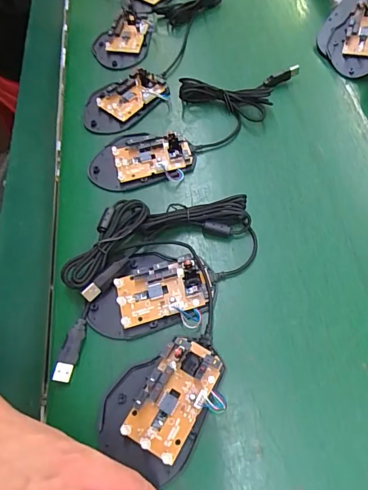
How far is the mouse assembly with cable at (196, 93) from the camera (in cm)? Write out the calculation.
Edges: (115, 191), (296, 65)
Actual size ≈ 25.4 cm
Size in pixels = √((296 - 115)² + (191 - 65)²) = 221 px
Focal length ≈ 370 px
Depth = focal length × actual size / size in pixels = 370 × 25.4 / 221 = 42.5 cm
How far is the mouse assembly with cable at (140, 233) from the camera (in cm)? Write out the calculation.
Edges: (60, 272), (255, 235)
Actual size ≈ 17.8 cm
Size in pixels = √((255 - 60)² + (272 - 235)²) = 198 px
Depth = focal length × actual size / size in pixels = 370 × 17.8 / 198 = 33.3 cm
